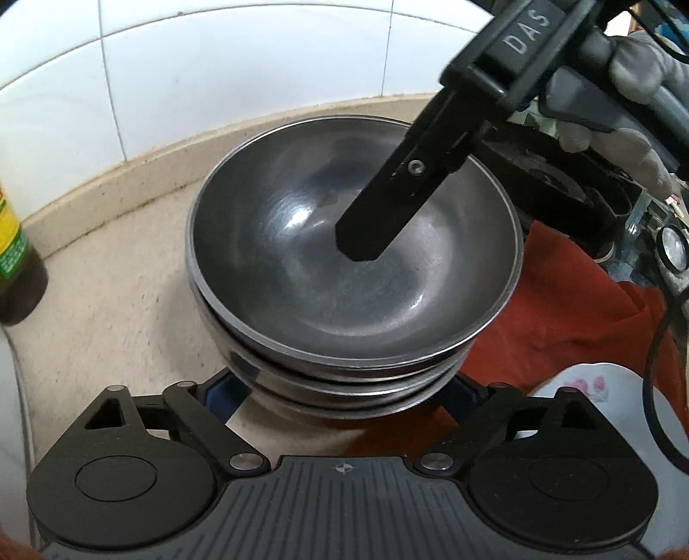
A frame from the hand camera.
The z-distance from the camera to the point at (156, 385) is 15.0cm.
The z-distance from the camera to the red cloth located at (581, 310) is 16.6cm.
The z-distance from the camera to the point at (349, 122) is 13.1cm.
